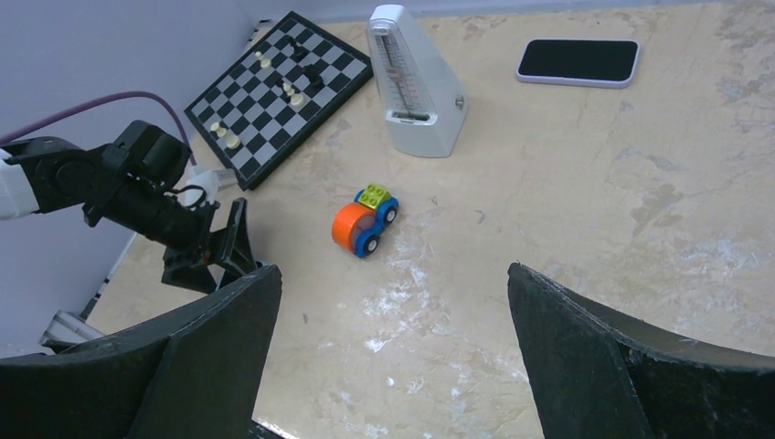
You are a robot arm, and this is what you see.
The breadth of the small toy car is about 2.4 inches.
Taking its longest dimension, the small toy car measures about 3.7 inches.
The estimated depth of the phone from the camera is 21.3 inches.
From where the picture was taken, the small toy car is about 20.5 inches away.
